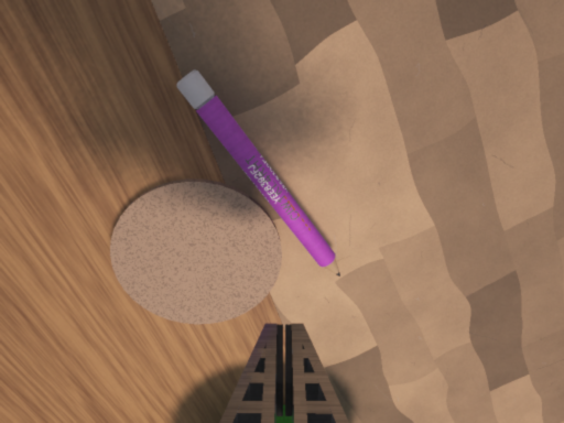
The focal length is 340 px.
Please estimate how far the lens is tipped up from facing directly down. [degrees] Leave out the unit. 26
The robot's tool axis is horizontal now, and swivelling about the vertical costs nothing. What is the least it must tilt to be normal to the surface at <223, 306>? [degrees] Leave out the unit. 90
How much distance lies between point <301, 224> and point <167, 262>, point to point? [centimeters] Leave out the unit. 7
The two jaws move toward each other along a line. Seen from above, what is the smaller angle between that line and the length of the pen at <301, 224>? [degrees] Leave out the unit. 56
